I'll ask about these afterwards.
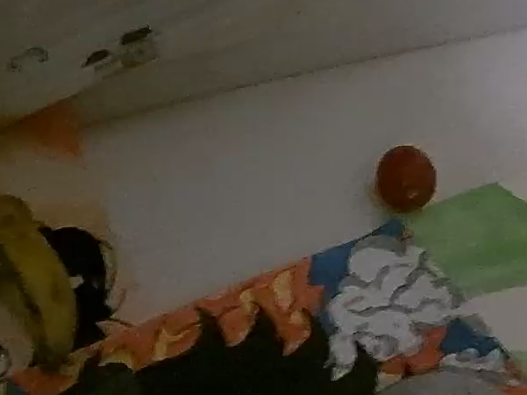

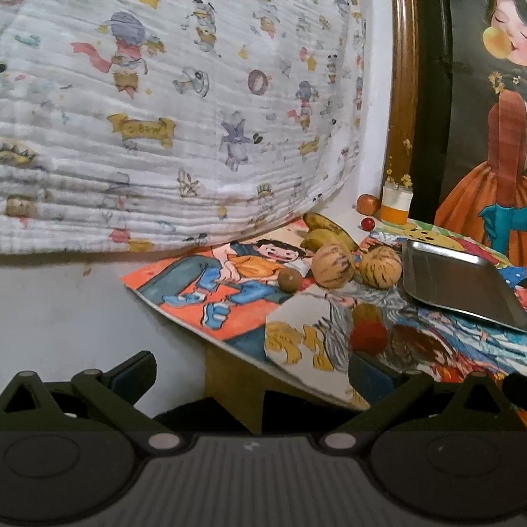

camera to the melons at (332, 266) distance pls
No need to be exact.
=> Around 324 millimetres.
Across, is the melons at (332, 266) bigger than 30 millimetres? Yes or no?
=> yes
